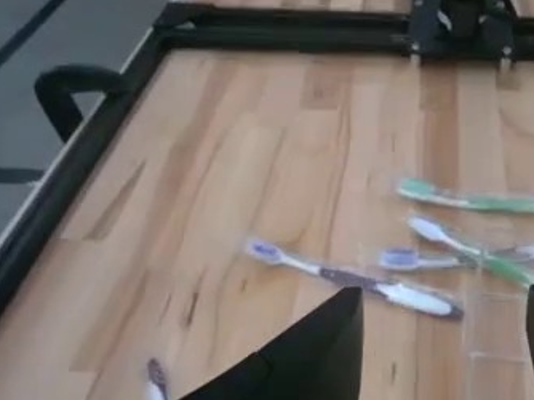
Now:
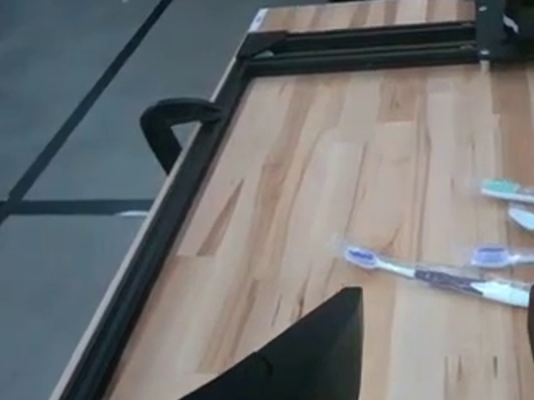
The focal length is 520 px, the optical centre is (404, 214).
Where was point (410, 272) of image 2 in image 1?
[315, 270]
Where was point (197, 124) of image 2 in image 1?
[101, 94]
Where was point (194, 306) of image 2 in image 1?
[74, 295]
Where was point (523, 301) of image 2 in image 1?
[428, 306]
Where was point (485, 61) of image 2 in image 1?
[415, 56]
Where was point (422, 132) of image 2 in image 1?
[344, 123]
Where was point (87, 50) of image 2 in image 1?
[2, 3]
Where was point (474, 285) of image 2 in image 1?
[379, 287]
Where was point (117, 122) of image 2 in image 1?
[33, 85]
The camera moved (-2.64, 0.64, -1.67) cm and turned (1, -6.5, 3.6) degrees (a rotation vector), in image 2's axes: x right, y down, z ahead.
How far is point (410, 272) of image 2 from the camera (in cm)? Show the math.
Match in image 1: (315, 270)
Lens distortion: small
Without the rotation = (315, 270) rotated by (-1, 6.5, -3.6) degrees = (379, 282)
Disparity in x = 379 − 410 = -31 px
Pixels from centre = 379 − 404 = -25 px
Depth = (focal length × move right − pixels from centre × move ahead) / disparity = (520 × (-2.64) − (-25) × (-1.67)) / (-31) = (-1372.8 − 41.75) / (-31) = -1414.55 / (-31) = 45.6 cm
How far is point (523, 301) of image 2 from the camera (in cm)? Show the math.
Match in image 1: (428, 306)
Lens distortion: small
Without the rotation = (428, 306) rotated by (-1, 6.5, -3.6) degrees = (494, 313)
Disparity in x = 494 − 523 = -29 px
Pixels from centre = 494 − 404 = 90 px
Depth = (focal length × move right − pixels from centre × move ahead) / disparity = (520 × (-2.64) − 90 × (-1.67)) / (-29) = (-1372.8 − (-150.3)) / (-29) = -1222.5 / (-29) = 42.2 cm
